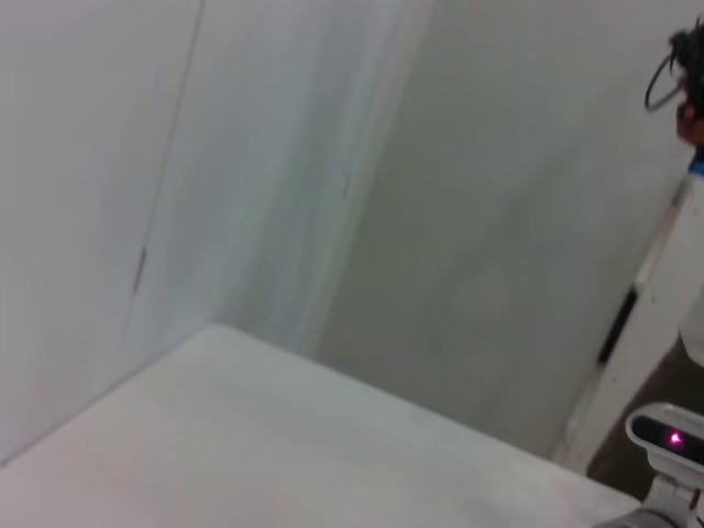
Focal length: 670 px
At what distance from the camera does pixel [475, 122] appear, in cm? Format: JSON
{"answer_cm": 162}

Give the 3D distance separating pixel [600, 140] and pixel [658, 339]. Answer in cm. Format: JSON
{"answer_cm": 51}

How far is it from pixel [475, 122] over to pixel [545, 193], in cm? Format: JSON
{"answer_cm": 24}

Which is further into the scene, pixel [545, 193] or pixel [409, 26]? Format: JSON
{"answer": "pixel [545, 193]"}

distance from camera to pixel [553, 216], in cm? Format: JSON
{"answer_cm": 164}

How far is pixel [460, 139] from where the picture was taken, in cm? Format: JSON
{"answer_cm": 164}

